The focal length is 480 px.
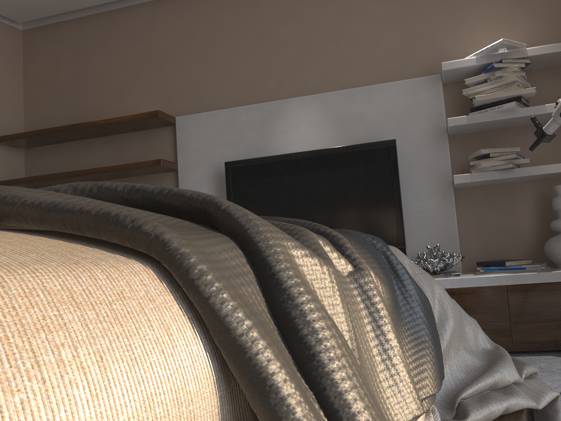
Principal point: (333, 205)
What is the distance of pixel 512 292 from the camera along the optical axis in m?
2.35

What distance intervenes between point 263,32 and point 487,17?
146 centimetres

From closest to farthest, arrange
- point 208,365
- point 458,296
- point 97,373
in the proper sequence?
point 97,373 < point 208,365 < point 458,296

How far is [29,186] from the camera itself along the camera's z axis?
11.4 ft

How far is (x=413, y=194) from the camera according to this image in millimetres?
2913

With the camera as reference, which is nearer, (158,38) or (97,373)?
(97,373)

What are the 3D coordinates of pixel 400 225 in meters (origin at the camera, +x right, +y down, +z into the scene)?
(0.39, 0.11, 2.77)

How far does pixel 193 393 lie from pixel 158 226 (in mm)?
133

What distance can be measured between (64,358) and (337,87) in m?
3.00

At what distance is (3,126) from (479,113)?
338 centimetres

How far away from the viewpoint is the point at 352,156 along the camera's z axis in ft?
9.44

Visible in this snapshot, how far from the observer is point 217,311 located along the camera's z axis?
1.14 feet

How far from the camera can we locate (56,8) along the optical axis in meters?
3.53

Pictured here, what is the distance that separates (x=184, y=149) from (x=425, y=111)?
5.39 ft

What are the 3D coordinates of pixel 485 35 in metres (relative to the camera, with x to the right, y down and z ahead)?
(0.93, -1.03, 2.93)

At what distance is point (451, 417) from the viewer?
29.9 inches

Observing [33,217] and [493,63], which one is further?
[493,63]

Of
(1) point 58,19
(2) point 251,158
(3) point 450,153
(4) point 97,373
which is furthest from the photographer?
(1) point 58,19

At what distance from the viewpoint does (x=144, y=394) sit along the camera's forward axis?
28 centimetres

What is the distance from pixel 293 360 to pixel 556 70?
292 cm

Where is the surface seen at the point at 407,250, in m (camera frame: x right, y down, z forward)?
(0.45, 0.27, 2.89)

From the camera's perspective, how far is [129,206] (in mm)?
504

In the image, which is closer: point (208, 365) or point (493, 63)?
point (208, 365)
